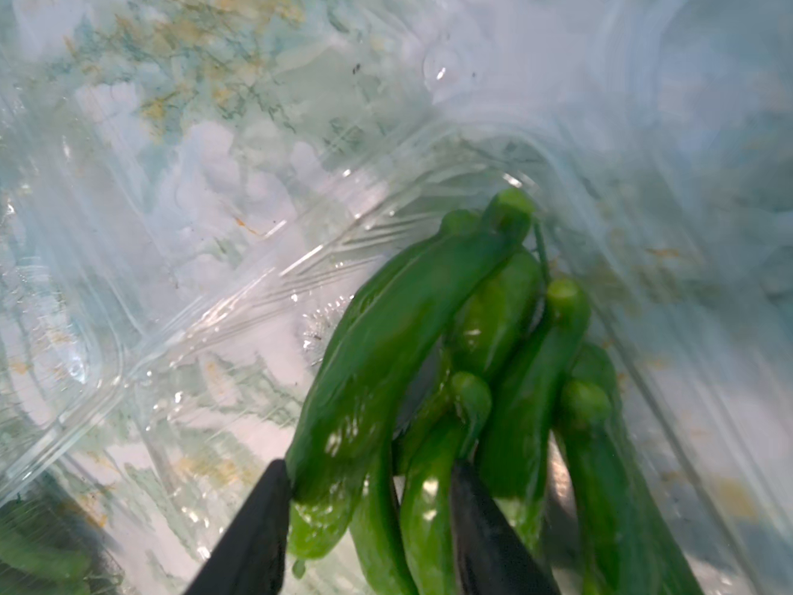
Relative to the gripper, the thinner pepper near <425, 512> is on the right.
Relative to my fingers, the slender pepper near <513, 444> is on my right.
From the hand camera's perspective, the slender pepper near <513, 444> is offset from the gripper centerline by 0.9 cm up.
